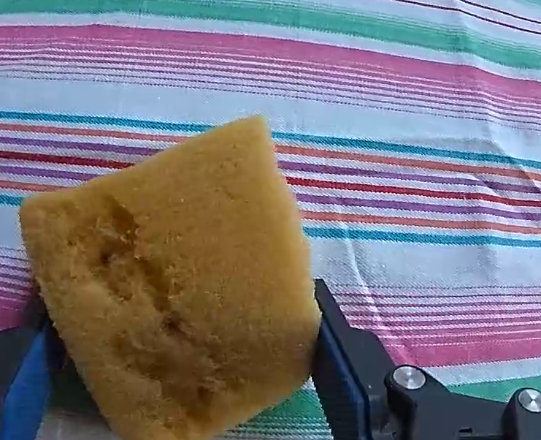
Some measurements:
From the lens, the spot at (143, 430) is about 93 millimetres away.
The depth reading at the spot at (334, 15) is 158 millimetres.
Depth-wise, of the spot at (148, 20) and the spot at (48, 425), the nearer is the spot at (48, 425).
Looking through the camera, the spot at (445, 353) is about 129 millimetres away.
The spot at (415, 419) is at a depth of 72 millimetres.
